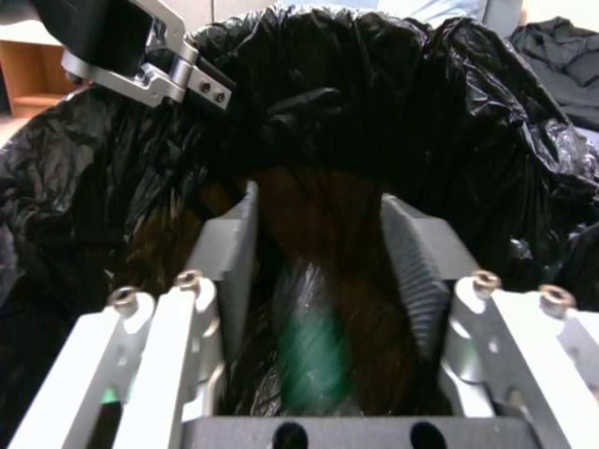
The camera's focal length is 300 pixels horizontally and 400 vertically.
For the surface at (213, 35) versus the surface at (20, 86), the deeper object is the surface at (20, 86).
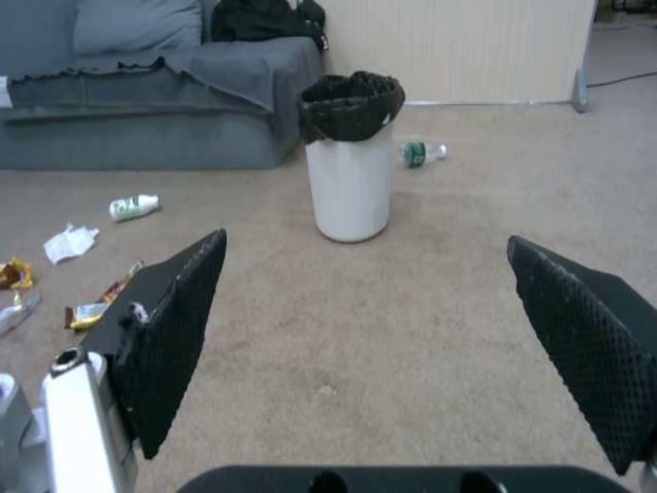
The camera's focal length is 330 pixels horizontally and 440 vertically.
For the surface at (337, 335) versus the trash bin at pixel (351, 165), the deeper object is the trash bin at pixel (351, 165).
